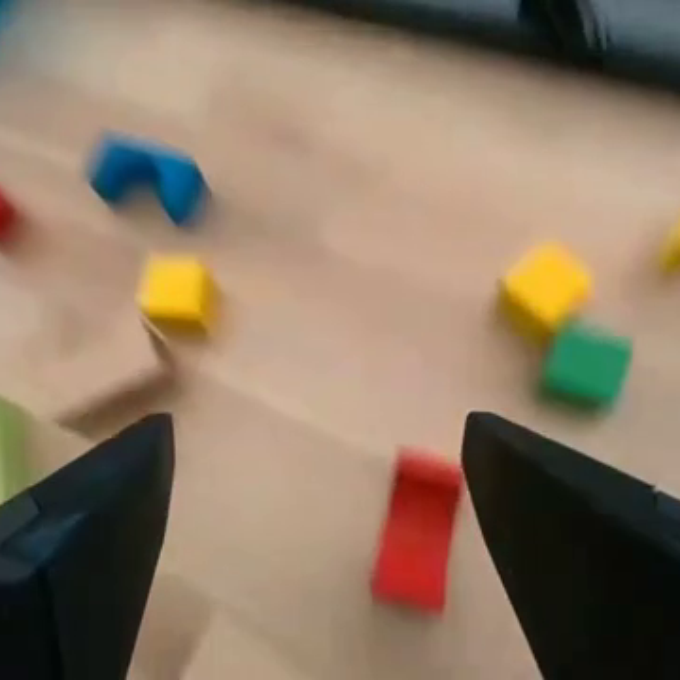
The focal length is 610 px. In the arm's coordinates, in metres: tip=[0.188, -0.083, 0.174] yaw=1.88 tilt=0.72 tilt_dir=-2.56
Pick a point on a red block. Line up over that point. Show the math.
Red block: pixel (418, 529)
Going straight down, the gripper lands at: (386, 508)
Error right in the image ≈ 0.014 m
Error up in the image ≈ -0.010 m
Image right, in the arm's axes = (cos(yaw), sin(yaw)) = (cos(1.88), sin(1.88)) = (-0.304, 0.953)
Image up, in the arm's axes = (-sin(yaw), cos(yaw)) = (-0.953, -0.304)
Move = error right × image right + error up × image up = 0.014 × (-0.304, 0.953) + (-0.010) × (-0.953, -0.304) = (0.005, 0.016) m
Target = tip + move = (0.188, -0.083) + (0.005, 0.016) = (0.193, -0.067) m
Length of the move = √(0.005² + 0.016²) = 0.017 m
Lined up to begin with (within 0.02 m)? 0.017 < 0.02, so yes
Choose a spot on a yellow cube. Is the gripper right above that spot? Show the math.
Yellow cube: pixel (548, 286)
Going straight down, the gripper lands at: (386, 508)
Error right in the image ≈ 0.080 m
Error up in the image ≈ 0.096 m
Image right, in the arm's axes = (cos(yaw), sin(yaw)) = (cos(1.88), sin(1.88)) = (-0.304, 0.953)
Image up, in the arm's axes = (-sin(yaw), cos(yaw)) = (-0.953, -0.304)
Move = error right × image right + error up × image up = 0.080 × (-0.304, 0.953) + 0.096 × (-0.953, -0.304) = (-0.116, 0.047) m
Target = tip + move = (0.188, -0.083) + (-0.116, 0.047) = (0.072, -0.036) m
Length of the move = √((-0.116)² + 0.047²) = 0.125 m
Lined up (within 0.02 m)? 0.125 ≥ 0.02, so no
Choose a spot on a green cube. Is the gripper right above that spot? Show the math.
Green cube: pixel (588, 363)
Going straight down, the gripper lands at: (386, 508)
Error right in the image ≈ 0.091 m
Error up in the image ≈ 0.057 m
Image right, in the arm's axes = (cos(yaw), sin(yaw)) = (cos(1.88), sin(1.88)) = (-0.304, 0.953)
Image up, in the arm's axes = (-sin(yaw), cos(yaw)) = (-0.953, -0.304)
Move = error right × image right + error up × image up = 0.091 × (-0.304, 0.953) + 0.057 × (-0.953, -0.304) = (-0.082, 0.069) m
Target = tip + move = (0.188, -0.083) + (-0.082, 0.069) = (0.106, -0.014) m
Length of the move = √((-0.082)² + 0.069²) = 0.107 m
Lined up (within 0.02 m)? 0.107 ≥ 0.02, so no
